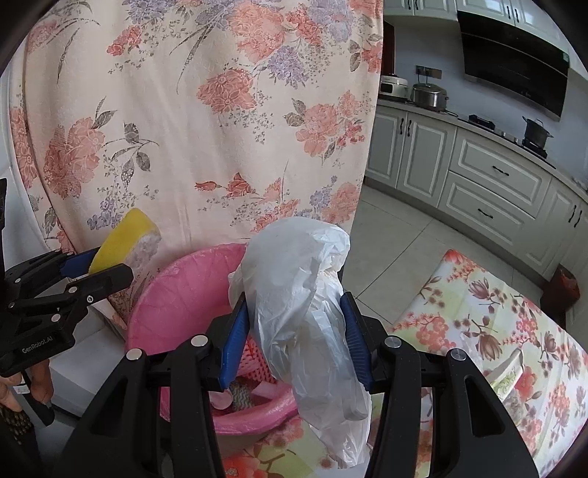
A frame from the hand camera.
Prompt: Find the distance between the crumpled white plastic bag at pixel [298, 302] and the camera. Write numbers in words.
Response: Ten centimetres.

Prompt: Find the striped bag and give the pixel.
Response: No striped bag in this image.

Prompt: Tell me the distance between the spot at pixel [401, 328] and the spot at pixel [146, 277]. Write numbers in words.
Response: Thirty-nine centimetres.

Prompt: is the spot at pixel [323, 249] nearer to camera compared to the spot at pixel [149, 209]
Reply YES or NO.
Response: YES.

